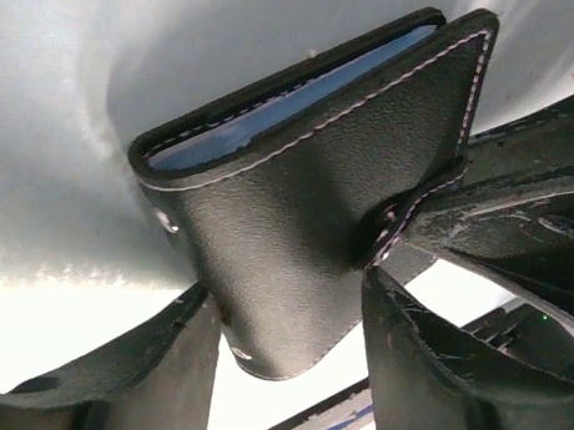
[INFO] camera-to-pixel (436, 4) distance: 11.2 centimeters.
[INFO] pixel (382, 276) range from camera: 13.2 centimeters.
[INFO] distance camera to pixel (230, 384): 22.1 centimeters.
